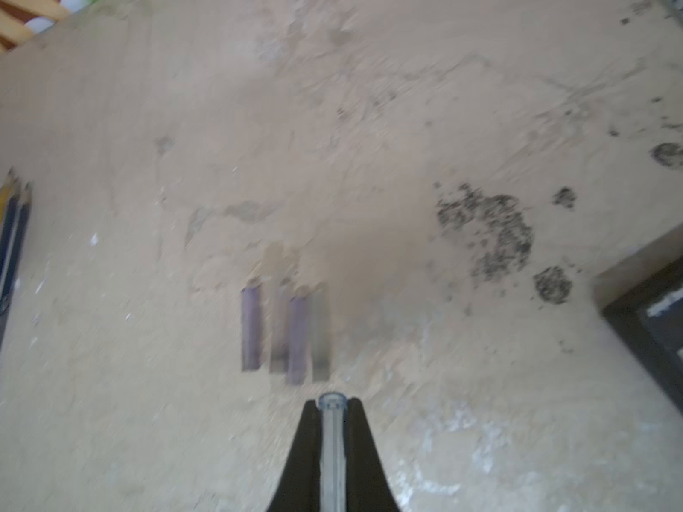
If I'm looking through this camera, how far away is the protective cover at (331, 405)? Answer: around 0.101 metres
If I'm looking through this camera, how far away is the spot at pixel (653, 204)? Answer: around 0.166 metres
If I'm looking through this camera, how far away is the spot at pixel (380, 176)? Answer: around 0.189 metres
